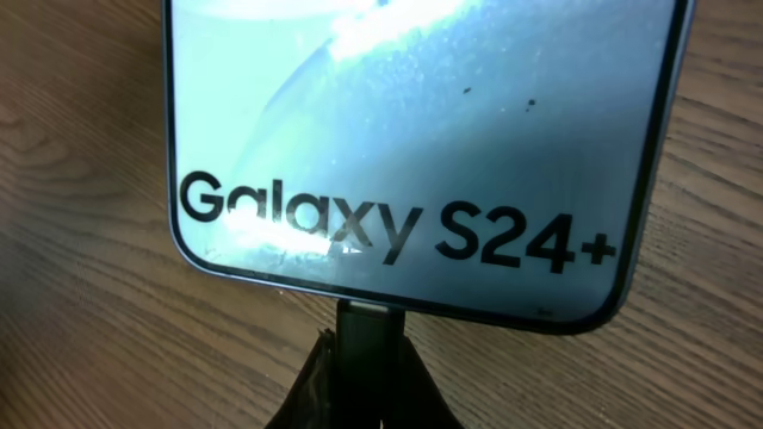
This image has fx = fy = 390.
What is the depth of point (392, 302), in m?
0.063
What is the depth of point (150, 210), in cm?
23.6
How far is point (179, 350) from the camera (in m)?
0.215
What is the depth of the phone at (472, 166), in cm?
6.0
